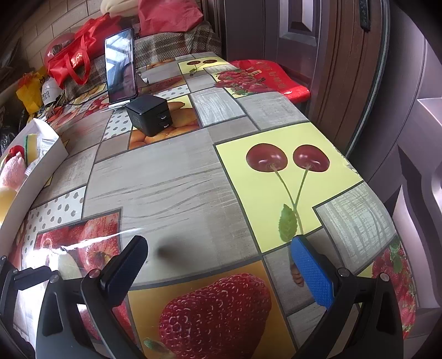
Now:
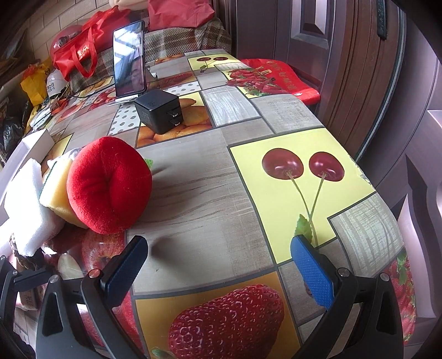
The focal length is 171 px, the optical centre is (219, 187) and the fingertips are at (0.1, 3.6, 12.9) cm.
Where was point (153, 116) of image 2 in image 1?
[143, 120]
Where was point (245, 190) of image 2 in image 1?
[229, 184]
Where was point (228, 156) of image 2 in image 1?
[214, 153]
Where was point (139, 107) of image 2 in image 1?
[130, 111]
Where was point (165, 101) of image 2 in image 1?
[154, 105]
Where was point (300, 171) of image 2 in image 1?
[283, 163]
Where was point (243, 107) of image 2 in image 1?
[229, 107]
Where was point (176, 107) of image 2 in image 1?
[165, 110]
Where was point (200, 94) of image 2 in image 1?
[189, 97]
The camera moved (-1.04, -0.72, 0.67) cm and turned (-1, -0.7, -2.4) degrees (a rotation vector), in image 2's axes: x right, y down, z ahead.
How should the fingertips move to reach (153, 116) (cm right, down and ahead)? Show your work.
Same point in image 1: (143, 120)
Lens distortion: too large to triangulate
Estimated depth ≈ 17.0 cm
Right of the camera ≈ -7.4 cm
Down from the camera ≈ -7.9 cm
Offset = (right, down, depth) − fingertips = (-7.4, -7.9, 17.0) − (0.1, 3.6, 12.9) = (-7.5, -11.5, 4.1) cm
Between the fingers? no
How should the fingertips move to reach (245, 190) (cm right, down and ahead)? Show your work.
Same point in image 1: (229, 184)
Lens distortion: small
Corrected for the turn = (229, 184) rotated by (1, 0.7, 2.4) degrees = (231, 181)
Parallax in x = 231 − 245 = -14 px
Pixels from centre = 231 − 219 = 12 px
Depth = (focal length × move right − pixels from centre × move ahead) ÷ parallax = (171 × (-1.04) − 12 × 0.67) ÷ (-14) = (-177.84 − 8.04) ÷ (-14) = -185.88 ÷ (-14) = 13.3 cm
Right of the camera = (x − centre x) × depth ÷ focal length = (245 − 219) × 13.3 ÷ 171 = 2.0 cm
Down from the camera = (y − centre y) × depth ÷ focal length = (190 − 187) × 13.3 ÷ 171 = 0.2 cm
Offset = (right, down, depth) − fingertips = (2.0, 0.2, 13.3) − (0.1, 3.6, 12.9) = (1.9, -3.4, 0.4) cm
Between the fingers? no
